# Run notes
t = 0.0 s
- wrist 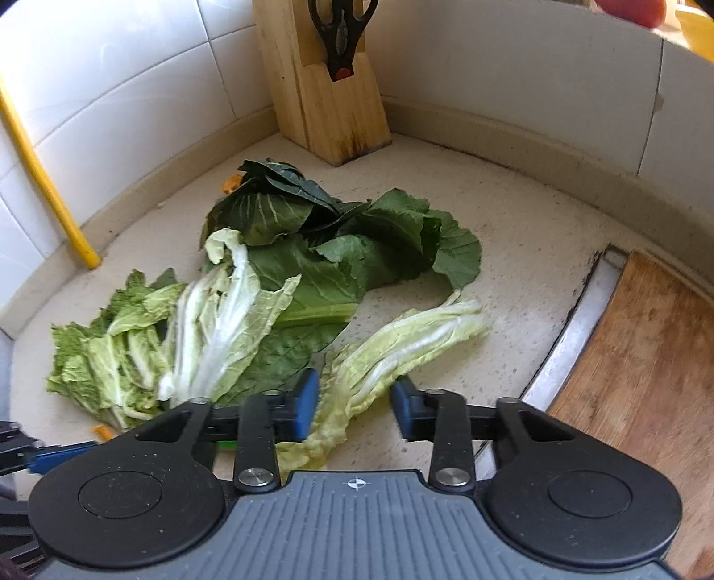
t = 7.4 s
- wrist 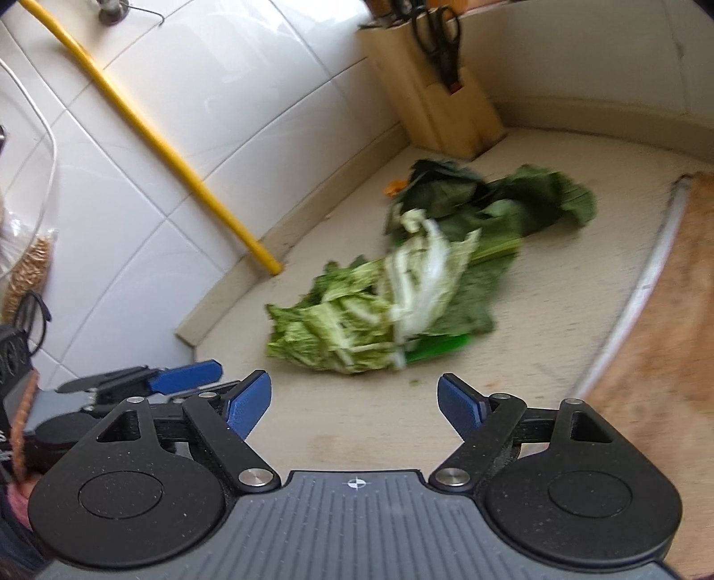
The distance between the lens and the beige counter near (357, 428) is 24.0cm.
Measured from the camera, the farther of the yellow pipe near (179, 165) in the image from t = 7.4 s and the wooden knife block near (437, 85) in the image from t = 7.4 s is the yellow pipe.
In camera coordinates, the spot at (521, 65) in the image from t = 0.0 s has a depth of 20.5cm.
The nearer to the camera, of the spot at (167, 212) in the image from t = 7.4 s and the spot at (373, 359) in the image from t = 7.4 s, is the spot at (373, 359) in the image from t = 7.4 s.
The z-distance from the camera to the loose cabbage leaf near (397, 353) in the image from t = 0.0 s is 14.2cm.
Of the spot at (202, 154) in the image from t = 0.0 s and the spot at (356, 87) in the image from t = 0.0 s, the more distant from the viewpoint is the spot at (202, 154) in the image from t = 0.0 s.
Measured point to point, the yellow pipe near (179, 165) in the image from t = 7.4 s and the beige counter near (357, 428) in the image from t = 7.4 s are 40.8cm apart.
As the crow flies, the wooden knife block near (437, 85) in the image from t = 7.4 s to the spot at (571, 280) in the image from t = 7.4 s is 28.6cm.
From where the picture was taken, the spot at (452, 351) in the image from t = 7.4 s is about 23.5cm away.
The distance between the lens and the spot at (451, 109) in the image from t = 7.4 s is 35.1cm.
